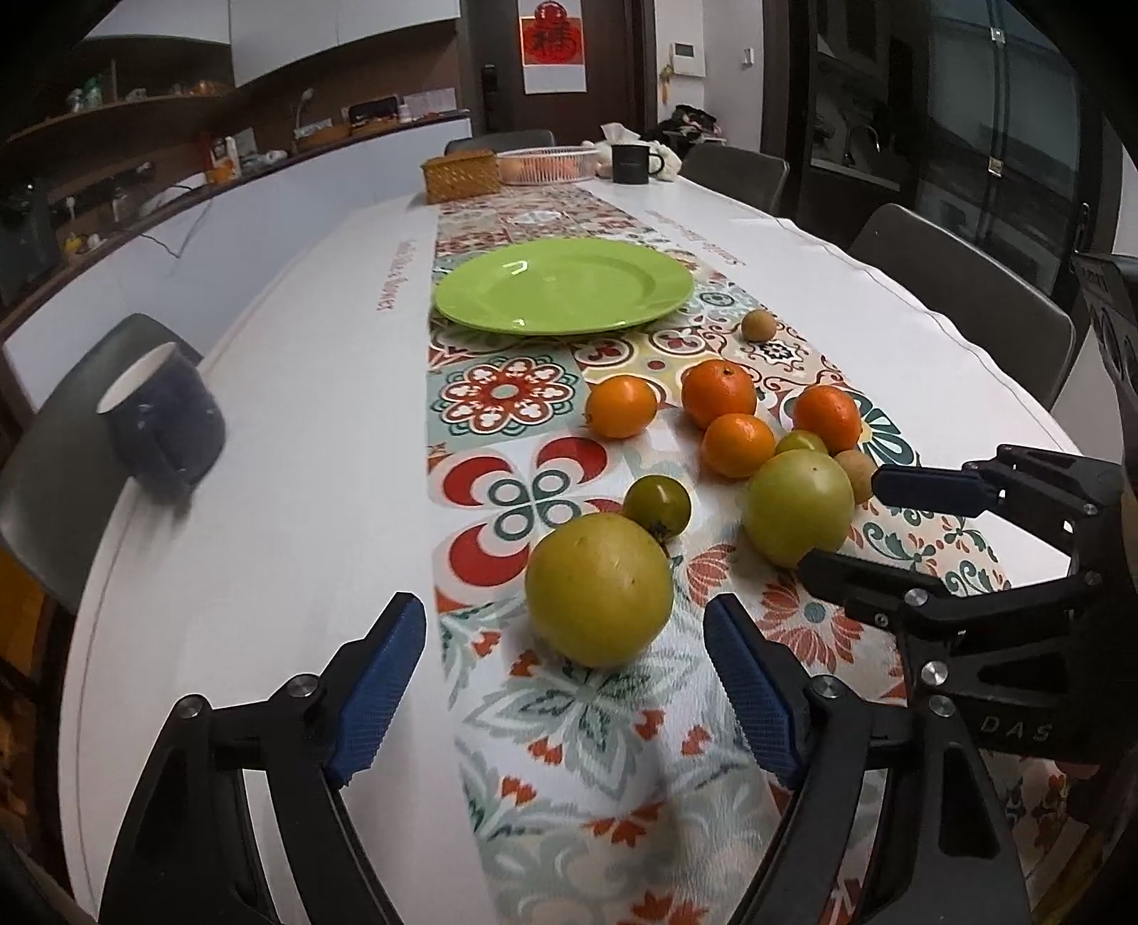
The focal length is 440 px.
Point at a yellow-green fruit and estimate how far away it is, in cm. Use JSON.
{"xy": [599, 588], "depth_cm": 12.5}
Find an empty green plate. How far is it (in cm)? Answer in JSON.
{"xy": [564, 285], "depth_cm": 36.3}
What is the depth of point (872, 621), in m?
0.099
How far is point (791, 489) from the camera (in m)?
0.150
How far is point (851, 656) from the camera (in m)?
0.140
